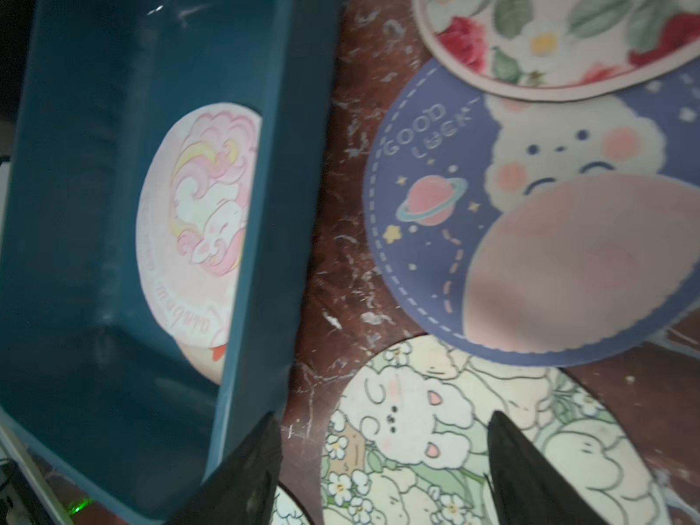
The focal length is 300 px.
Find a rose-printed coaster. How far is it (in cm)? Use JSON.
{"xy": [530, 50], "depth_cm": 15.8}
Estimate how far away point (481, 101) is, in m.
0.17
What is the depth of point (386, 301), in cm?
18.5
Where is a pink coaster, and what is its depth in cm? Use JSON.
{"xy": [197, 183], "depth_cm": 23.1}
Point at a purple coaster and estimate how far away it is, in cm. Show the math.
Position in the image: (553, 221)
Endpoints: (556, 365), (557, 104)
Size in the image = sqrt((557 - 556)^2 + (365 - 104)^2) = 261 px
Physical size: about 12.5 cm
Depth = focal length * physical size / size in the image = 300 * 12.5 / 261 = 14.4 cm
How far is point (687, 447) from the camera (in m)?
0.13
